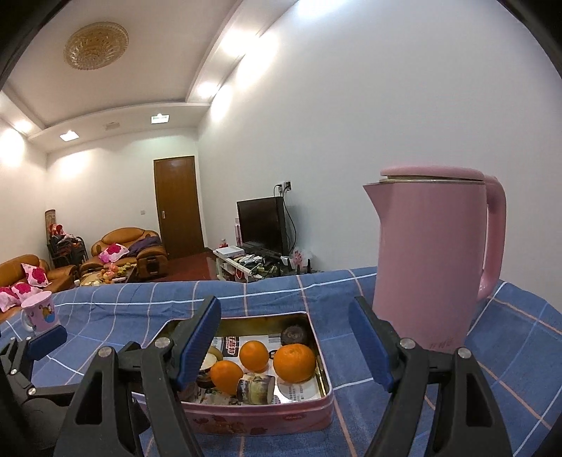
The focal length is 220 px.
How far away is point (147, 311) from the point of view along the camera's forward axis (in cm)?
30.7

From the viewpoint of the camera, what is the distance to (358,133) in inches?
40.99

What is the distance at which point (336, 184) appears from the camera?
126.3 centimetres

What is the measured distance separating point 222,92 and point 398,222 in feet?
11.382

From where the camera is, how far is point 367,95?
35.86 inches

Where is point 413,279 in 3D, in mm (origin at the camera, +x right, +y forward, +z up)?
(119, 170, -34)

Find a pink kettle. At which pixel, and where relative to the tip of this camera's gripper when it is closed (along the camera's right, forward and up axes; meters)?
(428,253), offset (0.123, 0.025, 0.027)

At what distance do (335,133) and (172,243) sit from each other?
3.861 metres

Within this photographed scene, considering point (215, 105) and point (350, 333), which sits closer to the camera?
point (350, 333)

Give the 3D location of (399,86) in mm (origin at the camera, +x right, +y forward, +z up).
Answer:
(570, 734, 760)

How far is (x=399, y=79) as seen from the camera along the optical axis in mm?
715

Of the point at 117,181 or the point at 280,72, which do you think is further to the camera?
the point at 117,181

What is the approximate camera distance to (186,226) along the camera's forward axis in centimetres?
413.1

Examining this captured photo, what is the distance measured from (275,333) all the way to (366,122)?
1.133 metres

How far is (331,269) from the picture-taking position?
1.421m

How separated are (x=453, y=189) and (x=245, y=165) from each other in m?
2.349

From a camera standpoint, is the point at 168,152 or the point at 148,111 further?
the point at 168,152

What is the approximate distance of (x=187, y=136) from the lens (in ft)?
12.793

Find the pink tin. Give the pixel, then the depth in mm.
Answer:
(267, 413), 127 mm
